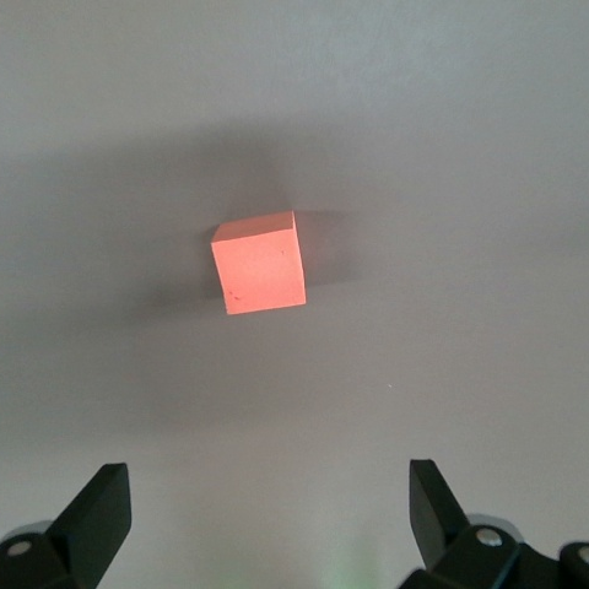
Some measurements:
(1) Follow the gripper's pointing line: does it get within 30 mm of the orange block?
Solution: No
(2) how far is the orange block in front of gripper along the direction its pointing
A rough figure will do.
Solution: Approximately 197 mm
